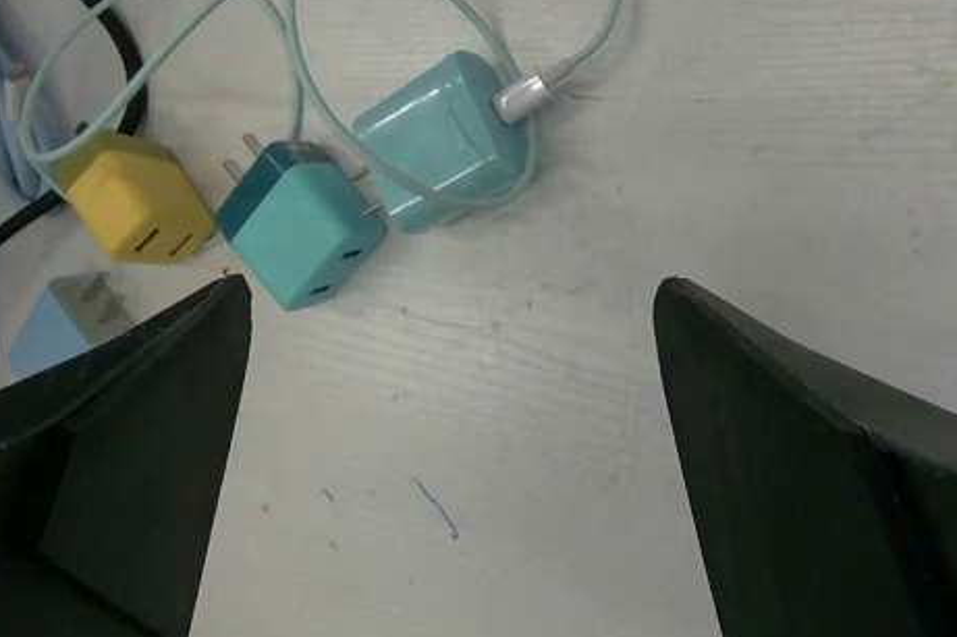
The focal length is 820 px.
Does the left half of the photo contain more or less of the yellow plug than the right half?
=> more
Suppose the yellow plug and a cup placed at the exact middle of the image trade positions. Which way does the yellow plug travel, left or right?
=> right
